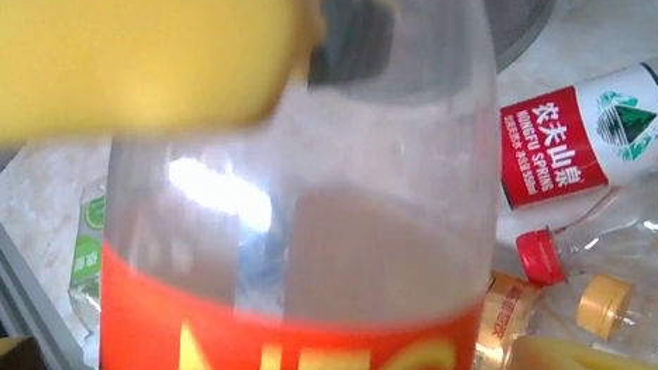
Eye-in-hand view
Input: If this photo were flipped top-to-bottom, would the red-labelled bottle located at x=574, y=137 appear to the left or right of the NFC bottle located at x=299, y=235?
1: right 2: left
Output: 1: right
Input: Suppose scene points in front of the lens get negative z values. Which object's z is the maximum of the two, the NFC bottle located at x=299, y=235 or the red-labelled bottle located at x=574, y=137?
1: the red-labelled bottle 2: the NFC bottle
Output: 2: the NFC bottle
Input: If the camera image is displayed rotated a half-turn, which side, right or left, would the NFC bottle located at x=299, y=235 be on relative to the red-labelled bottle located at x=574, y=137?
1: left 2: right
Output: 2: right
